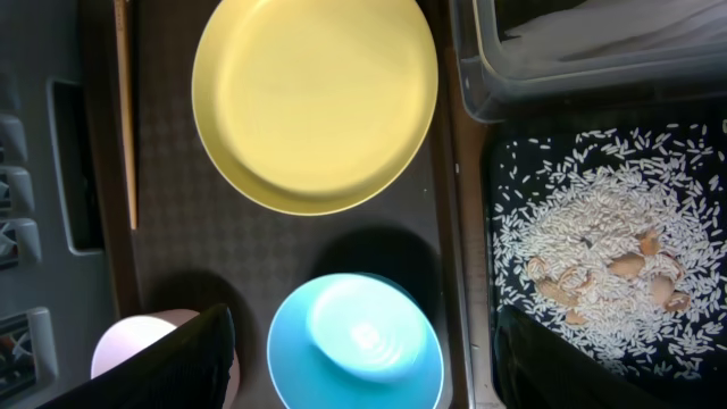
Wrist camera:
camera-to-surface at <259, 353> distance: 30.9 centimeters.
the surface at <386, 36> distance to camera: 26.1 centimeters.
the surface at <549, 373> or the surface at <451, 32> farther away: The surface at <451, 32>.
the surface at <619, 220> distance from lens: 23.7 centimeters.
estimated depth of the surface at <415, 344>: 27.4 centimeters.
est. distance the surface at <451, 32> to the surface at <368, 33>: 5.8 centimeters.
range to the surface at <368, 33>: 26.5 centimeters.
